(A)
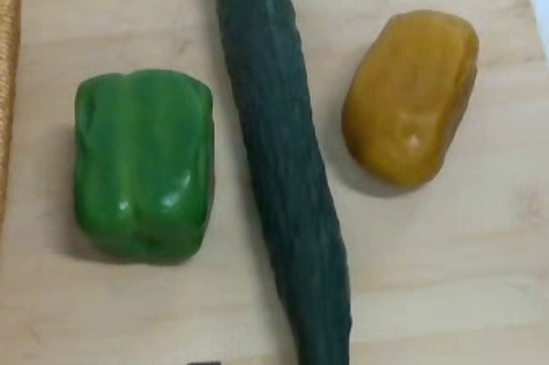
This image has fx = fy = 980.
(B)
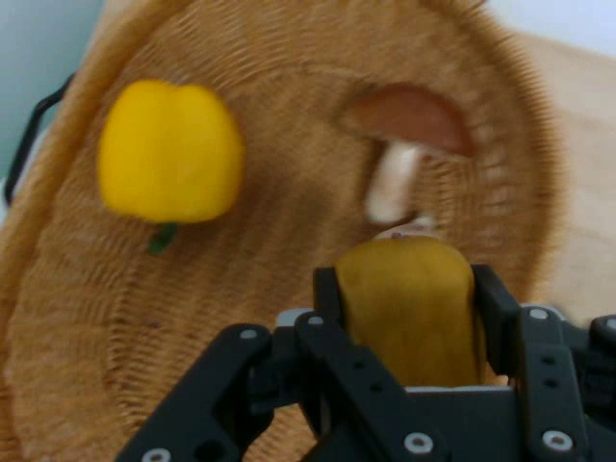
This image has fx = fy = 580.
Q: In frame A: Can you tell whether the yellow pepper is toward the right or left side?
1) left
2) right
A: 2
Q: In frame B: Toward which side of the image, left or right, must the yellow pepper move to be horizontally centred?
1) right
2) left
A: 1
